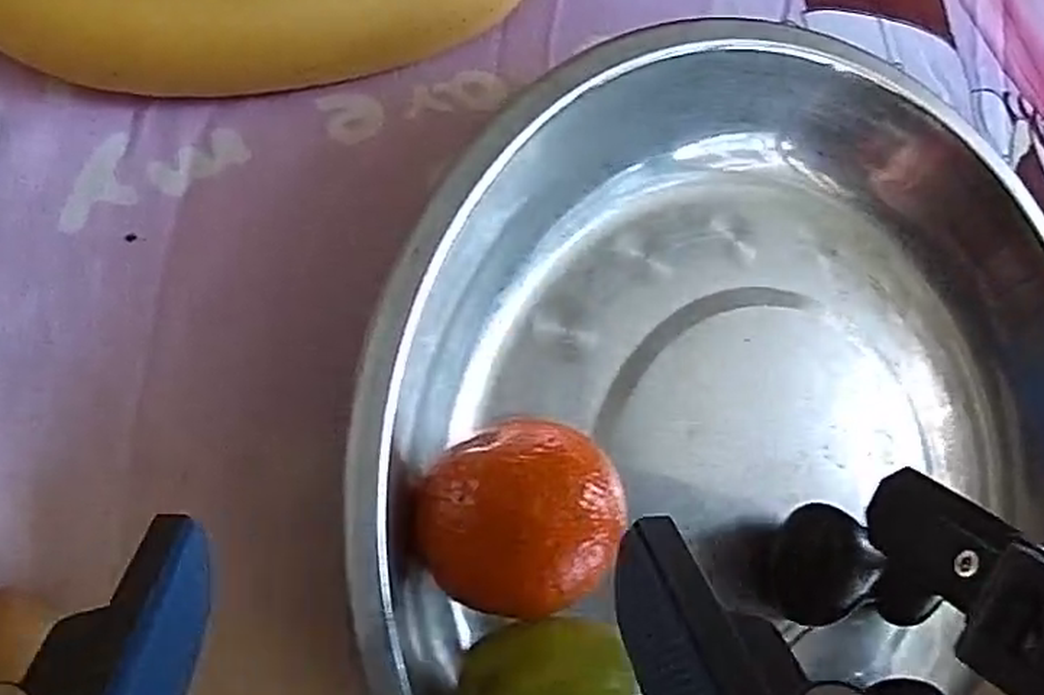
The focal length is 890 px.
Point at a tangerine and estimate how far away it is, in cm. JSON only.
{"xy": [520, 513], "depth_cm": 15.7}
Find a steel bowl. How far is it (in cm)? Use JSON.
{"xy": [729, 251], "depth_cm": 22.5}
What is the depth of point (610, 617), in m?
0.19
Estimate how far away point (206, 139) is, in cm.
19.9
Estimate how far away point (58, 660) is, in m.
0.09
